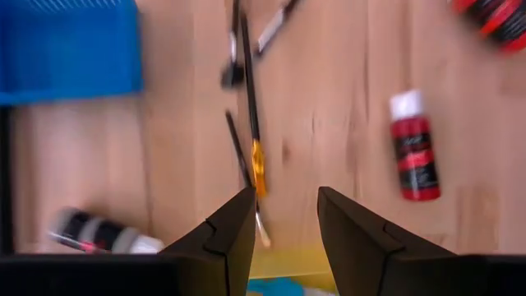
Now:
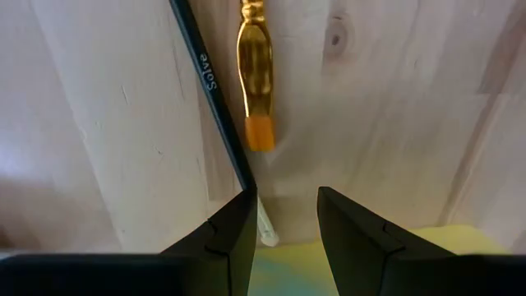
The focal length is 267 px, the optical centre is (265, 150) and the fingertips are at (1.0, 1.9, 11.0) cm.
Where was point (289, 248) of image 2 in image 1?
[280, 251]
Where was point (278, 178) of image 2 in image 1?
[270, 211]
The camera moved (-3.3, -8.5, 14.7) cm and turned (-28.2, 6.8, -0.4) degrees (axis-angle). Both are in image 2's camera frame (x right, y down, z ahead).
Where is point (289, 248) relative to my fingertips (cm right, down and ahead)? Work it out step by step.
Same point in image 1: (280, 251)
Lens distortion: small
With the camera's turn undone = (280, 251) rotated by (28.2, -6.8, 0.4) degrees = (247, 115)
Shift in y = 115 - 248 = -133 px
Pixels from centre = 115 - 150 = -35 px
Depth = (focal length * move down - pixels from centre * move ahead) / shift = (267 * (-8.5) - (-35) * 14.7) / (-133) = (-2269.5 - (-514.5)) / (-133) = -1755 / (-133) = 13.2 cm
Right of the camera = (x - centre x) * depth / focal length = (289 - 265) * 13.2 / 267 = 1.2 cm
Down from the camera = (y - centre y) * depth / focal length = (248 - 150) * 13.2 / 267 = 4.8 cm
From the fingertips = (right, down, depth) - fingertips = (1.2, 4.8, 13.2) - (1.0, 1.9, 11.0) = (0.2, 2.9, 2.2) cm
Is that point where the fingertips would close? no
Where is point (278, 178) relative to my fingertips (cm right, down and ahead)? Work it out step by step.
Same point in image 1: (270, 211)
Lens distortion: small
With the camera's turn undone = (270, 211) rotated by (28.2, -6.8, 0.4) degrees = (237, 77)
Shift in y = 77 - 178 = -101 px
Pixels from centre = 77 - 150 = -73 px
Depth = (focal length * move down - pixels from centre * move ahead) / shift = (267 * (-8.5) - (-73) * 14.7) / (-101) = (-2269.5 - (-1073.1)) / (-101) = -1196.4 / (-101) = 11.8 cm
Right of the camera = (x - centre x) * depth / focal length = (278 - 265) * 11.8 / 267 = 0.6 cm
Down from the camera = (y - centre y) * depth / focal length = (178 - 150) * 11.8 / 267 = 1.2 cm
From the fingertips = (right, down, depth) - fingertips = (0.6, 1.2, 11.8) - (1.0, 1.9, 11.0) = (-0.4, -0.7, 0.8) cm
Is that point where the fingertips would close? maybe
